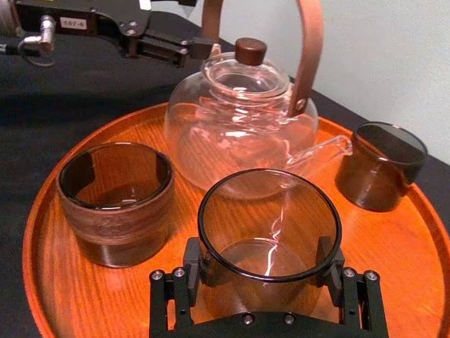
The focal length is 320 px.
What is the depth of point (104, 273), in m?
0.207
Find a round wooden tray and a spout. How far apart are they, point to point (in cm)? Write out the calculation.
Round wooden tray: pixel (81, 299), depth ~ 19.2 cm
Spout: pixel (310, 160), depth ~ 25.1 cm
Difference across the image ~ 17.3 cm
Depth difference = 25.1 - 19.2 = 5.9 cm
Distance = sqrt(difference across the image**2 + depth difference**2) = sqrt(17.3**2 + 5.9**2) = 18.3 cm
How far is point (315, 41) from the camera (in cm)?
21.1
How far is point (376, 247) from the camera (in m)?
0.259
